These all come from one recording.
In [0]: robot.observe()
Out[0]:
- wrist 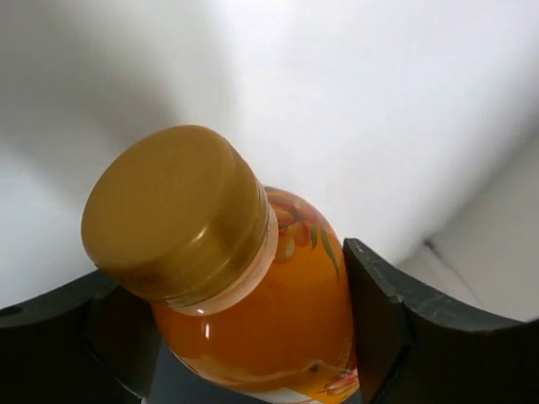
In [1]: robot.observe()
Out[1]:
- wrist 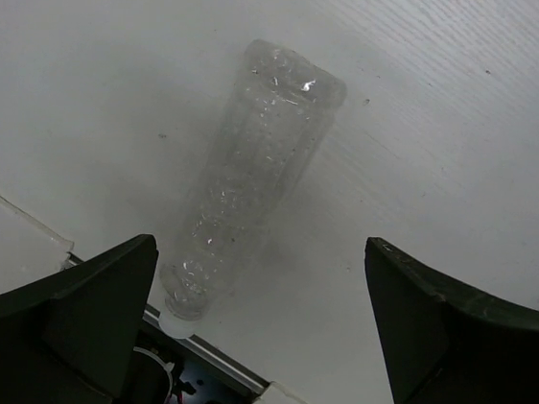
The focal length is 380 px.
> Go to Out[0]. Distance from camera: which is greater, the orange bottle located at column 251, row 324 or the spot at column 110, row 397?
The orange bottle located at column 251, row 324
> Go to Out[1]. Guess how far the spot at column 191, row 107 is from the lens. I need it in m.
0.261 metres
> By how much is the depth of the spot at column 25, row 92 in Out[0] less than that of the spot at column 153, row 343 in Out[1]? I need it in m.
0.181 metres
